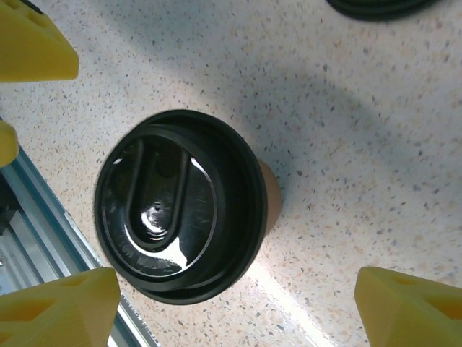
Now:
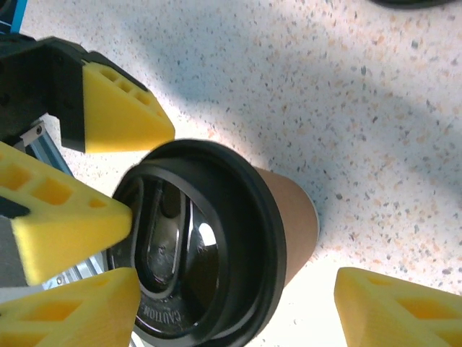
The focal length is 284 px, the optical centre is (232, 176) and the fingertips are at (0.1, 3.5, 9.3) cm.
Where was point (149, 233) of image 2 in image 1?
[145, 192]
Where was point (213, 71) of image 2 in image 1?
[189, 55]
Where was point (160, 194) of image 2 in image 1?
[157, 157]
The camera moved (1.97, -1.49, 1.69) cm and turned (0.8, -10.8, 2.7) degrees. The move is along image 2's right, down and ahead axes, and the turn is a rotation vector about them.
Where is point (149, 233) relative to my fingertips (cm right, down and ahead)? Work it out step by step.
Match in image 1: (145, 192)
Lens distortion: small
Corrected for the turn = (145, 192) rotated by (-0.8, 10.8, -2.7) degrees = (202, 198)
Disparity in x = 202 − 149 = 53 px
Pixels from centre = 202 − 232 = -30 px
Depth = (focal length × move right − pixels from centre × move ahead) / disparity = (284 × 1.97 − (-30) × 1.69) / 53 = (559.48 − (-50.7)) / 53 = 610.18 / 53 = 11.5 cm
Right of the camera = (x − centre x) × depth / focal length = (149 − 232) × 11.5 / 284 = -3.4 cm
Down from the camera = (y − centre y) × depth / focal length = (233 − 176) × 11.5 / 284 = 2.3 cm
From the fingertips = (right, down, depth) − fingertips = (-3.4, 2.3, 11.5) − (0.1, 3.5, 9.3) = (-3.5, -1.2, 2.2) cm
Between the fingers? no
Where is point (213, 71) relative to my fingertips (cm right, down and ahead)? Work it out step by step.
Match in image 1: (189, 55)
Lens distortion: small
Corrected for the turn = (189, 55) rotated by (-0.8, 10.8, -2.7) degrees = (237, 62)
Disparity in x = 237 − 213 = 24 px
Pixels from centre = 237 − 232 = 5 px
Depth = (focal length × move right − pixels from centre × move ahead) / disparity = (284 × 1.97 − 5 × 1.69) / 24 = (559.48 − 8.45) / 24 = 551.03 / 24 = 23.0 cm
Right of the camera = (x − centre x) × depth / focal length = (213 − 232) × 23.0 / 284 = -1.5 cm
Down from the camera = (y − centre y) × depth / focal length = (71 − 176) × 23.0 / 284 = -8.5 cm
From the fingertips = (right, down, depth) − fingertips = (-1.5, -8.5, 23.0) − (0.1, 3.5, 9.3) = (-1.6, -12.0, 13.7) cm
Between the fingers? no
